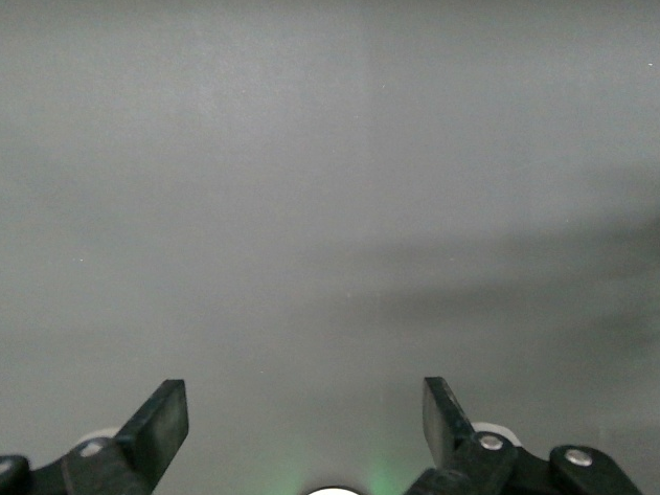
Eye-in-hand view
camera-to-spot at [618, 143] distance (cm) = 54.4
the spot at [78, 407] depth value (cm) = 63.1
foreground pick, the spot at [219, 472] vs the spot at [321, 208] = spot at [321, 208]
the spot at [498, 322] z distance from camera (cm) = 60.3
the spot at [602, 284] distance from viewpoint (cm) = 59.0
3D dist the spot at [219, 472] to the spot at [498, 322] (cm) = 51.0
camera depth of the spot at [432, 166] (cm) = 55.0
